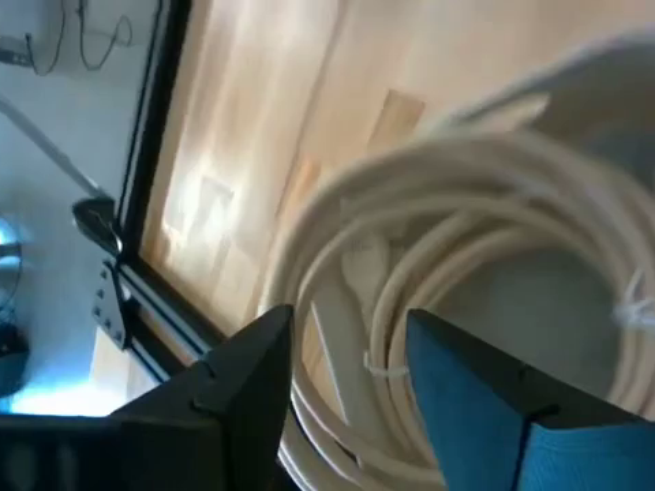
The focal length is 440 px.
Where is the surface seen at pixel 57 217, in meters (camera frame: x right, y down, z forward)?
(-1.473, -0.153, 2.313)

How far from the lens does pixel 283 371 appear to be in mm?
98

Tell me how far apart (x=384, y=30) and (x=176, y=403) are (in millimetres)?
231

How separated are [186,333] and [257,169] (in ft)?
0.45

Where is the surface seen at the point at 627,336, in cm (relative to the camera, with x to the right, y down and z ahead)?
(9.0, 2.8, 13.9)

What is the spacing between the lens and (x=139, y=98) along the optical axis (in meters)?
0.34

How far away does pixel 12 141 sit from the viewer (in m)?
2.56

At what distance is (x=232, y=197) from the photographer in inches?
12.45

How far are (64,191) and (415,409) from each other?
2.53m

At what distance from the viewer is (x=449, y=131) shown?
0.485ft

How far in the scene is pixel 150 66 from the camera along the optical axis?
1.096ft

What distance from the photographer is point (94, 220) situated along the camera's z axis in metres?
0.38

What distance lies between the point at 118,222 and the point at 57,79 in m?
2.30

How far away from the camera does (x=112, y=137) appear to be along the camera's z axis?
1924mm

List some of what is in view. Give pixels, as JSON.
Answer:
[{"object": "coiled cream cable", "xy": [501, 259]}]

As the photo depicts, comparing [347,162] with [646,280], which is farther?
[347,162]

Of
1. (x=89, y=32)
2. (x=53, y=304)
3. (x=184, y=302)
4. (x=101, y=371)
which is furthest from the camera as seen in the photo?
(x=53, y=304)

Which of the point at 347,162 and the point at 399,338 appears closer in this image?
the point at 399,338
